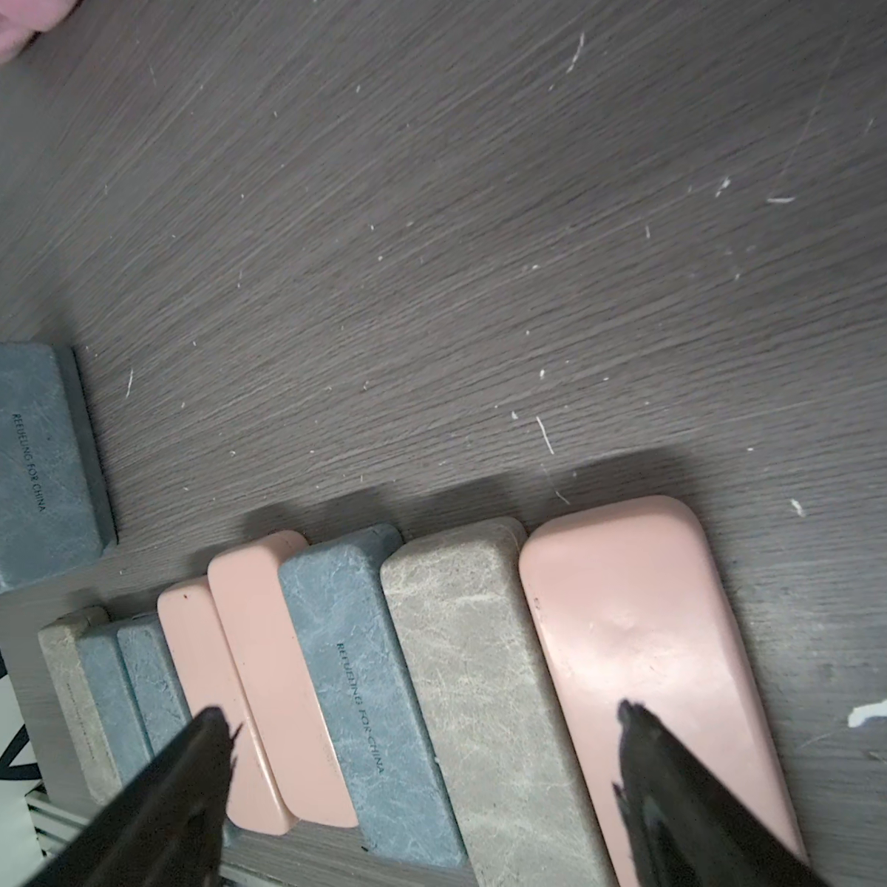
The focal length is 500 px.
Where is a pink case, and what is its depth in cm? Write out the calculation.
Pixel: (639, 636)
Opposite edges: (568, 723), (748, 667)
Size in the image = √((748 − 568)² + (723 − 667)²) = 189 px
Real size ≈ 7.0 cm
Depth = focal length × real size ÷ size in the image = 500 × 7.0 ÷ 189 = 18.5 cm
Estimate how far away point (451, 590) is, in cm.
22.0
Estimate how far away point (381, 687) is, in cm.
25.1
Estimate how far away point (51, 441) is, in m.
0.36
